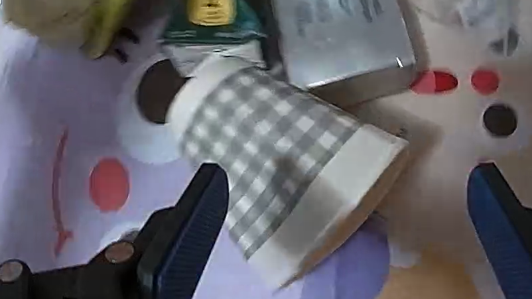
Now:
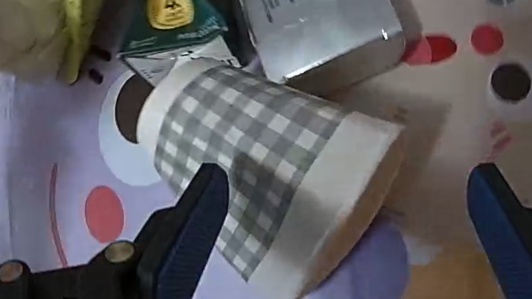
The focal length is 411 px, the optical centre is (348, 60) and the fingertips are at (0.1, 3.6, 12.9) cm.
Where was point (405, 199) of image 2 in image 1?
[393, 207]
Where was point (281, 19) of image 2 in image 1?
[311, 35]
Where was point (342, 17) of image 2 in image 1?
[364, 42]
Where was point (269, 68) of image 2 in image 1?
[293, 76]
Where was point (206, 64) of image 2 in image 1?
[240, 63]
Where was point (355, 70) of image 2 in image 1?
[368, 89]
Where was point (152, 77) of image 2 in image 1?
[183, 66]
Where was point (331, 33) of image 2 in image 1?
[353, 54]
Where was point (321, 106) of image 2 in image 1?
[340, 115]
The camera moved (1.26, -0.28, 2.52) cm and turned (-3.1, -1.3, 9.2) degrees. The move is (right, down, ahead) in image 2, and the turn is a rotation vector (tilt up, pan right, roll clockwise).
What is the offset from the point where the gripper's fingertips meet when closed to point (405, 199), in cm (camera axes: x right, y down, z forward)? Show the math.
Same point in image 1: (393, 207)
Lens distortion: small
With the camera's turn undone = (393, 207) rotated by (3.1, 1.3, -9.2) degrees = (422, 173)
Shift in y = 173 − 199 = -26 px
Pixels from centre = 173 − 60 = 113 px
Depth = (focal length × move down − pixels from centre × move ahead) ÷ shift = (411 × (-0.28) − 113 × 2.52) ÷ (-26) = (-115.08 − 284.76) ÷ (-26) = -399.84 ÷ (-26) = 15.4 cm
Right of the camera ≈ 2.2 cm
Down from the camera ≈ 5.5 cm
From the fingertips = (right, down, depth) − fingertips = (2.2, 5.5, 15.4) − (0.1, 3.6, 12.9) = (2.1, 1.9, 2.5) cm
Would closing now pinch that exact spot? no
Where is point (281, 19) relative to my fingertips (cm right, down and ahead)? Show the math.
Same point in image 1: (311, 35)
Lens distortion: small
With the camera's turn undone = (311, 35) rotated by (3.1, 1.3, -9.2) degrees = (315, 18)
Shift in x = 315 − 281 = 34 px
Pixels from centre = 315 − 348 = -33 px
Depth = (focal length × move right − pixels from centre × move ahead) ÷ shift = (411 × 1.26 − (-33) × 2.52) ÷ 34 = (517.86 − (-83.16)) ÷ 34 = 601.02 ÷ 34 = 17.7 cm
Right of the camera = (x − centre x) × depth ÷ focal length = (281 − 348) × 17.7 ÷ 411 = -2.9 cm
Down from the camera = (y − centre y) × depth ÷ focal length = (19 − 60) × 17.7 ÷ 411 = -1.8 cm
From the fingertips = (right, down, depth) − fingertips = (-2.9, -1.8, 17.7) − (0.1, 3.6, 12.9) = (-3.0, -5.4, 4.8) cm
Would closing now pinch that exact spot? no
